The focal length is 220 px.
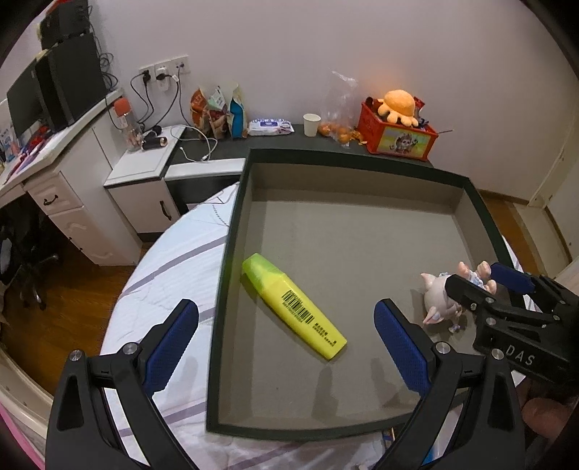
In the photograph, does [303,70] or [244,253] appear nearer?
[244,253]

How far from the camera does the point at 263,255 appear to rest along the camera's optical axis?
0.673ft

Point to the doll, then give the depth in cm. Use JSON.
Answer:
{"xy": [439, 296], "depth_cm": 15.0}

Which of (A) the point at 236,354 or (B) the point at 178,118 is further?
(B) the point at 178,118

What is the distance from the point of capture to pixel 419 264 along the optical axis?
20.4 cm

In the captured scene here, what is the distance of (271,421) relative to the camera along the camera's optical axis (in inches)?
4.94

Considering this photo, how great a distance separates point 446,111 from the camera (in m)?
0.842

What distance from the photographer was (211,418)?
0.286ft

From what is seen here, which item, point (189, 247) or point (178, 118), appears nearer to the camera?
point (189, 247)

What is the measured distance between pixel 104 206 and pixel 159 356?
973mm

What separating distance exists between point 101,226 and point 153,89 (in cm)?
65.0

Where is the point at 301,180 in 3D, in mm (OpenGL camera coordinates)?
(18, 61, -234)

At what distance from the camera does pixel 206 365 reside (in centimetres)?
14.8

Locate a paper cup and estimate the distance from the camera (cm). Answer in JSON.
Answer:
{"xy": [311, 124], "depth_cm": 86.9}

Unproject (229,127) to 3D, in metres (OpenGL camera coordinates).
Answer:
(-0.230, 0.467, -0.840)

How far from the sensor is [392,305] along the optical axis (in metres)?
0.100

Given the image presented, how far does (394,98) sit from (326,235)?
864 millimetres

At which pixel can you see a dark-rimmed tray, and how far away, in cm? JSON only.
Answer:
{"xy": [231, 231], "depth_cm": 15.8}

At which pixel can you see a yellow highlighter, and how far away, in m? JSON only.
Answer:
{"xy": [293, 305], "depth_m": 0.164}

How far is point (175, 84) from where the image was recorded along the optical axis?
0.724 meters

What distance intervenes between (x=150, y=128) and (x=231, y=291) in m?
1.117

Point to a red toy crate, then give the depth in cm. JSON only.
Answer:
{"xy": [396, 135], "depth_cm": 78.6}
